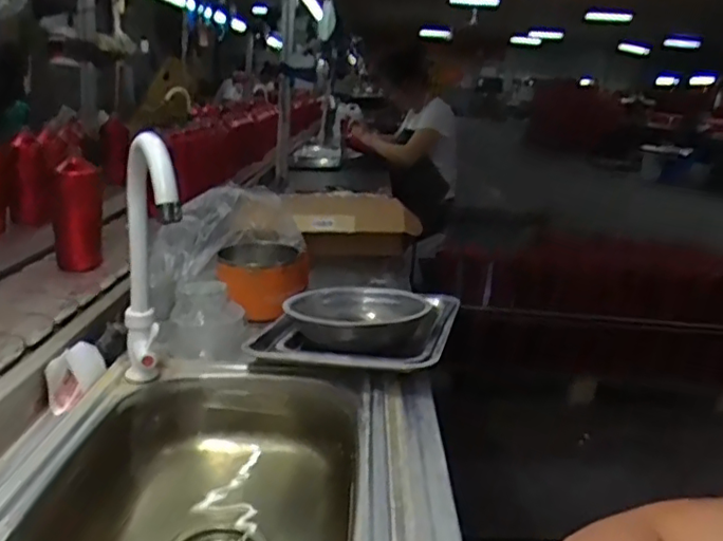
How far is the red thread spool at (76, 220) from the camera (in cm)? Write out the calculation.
Opposite edges: (77, 156), (76, 271)
True span ~ 19.7 cm
Span in pixels = sqrt((77 - 76)**2 + (271 - 156)**2) = 115 px
Focal length ~ 640 px
Distance from the camera = focal length * true span / span in pixels = 640 * 19.7 / 115 = 109.6 cm
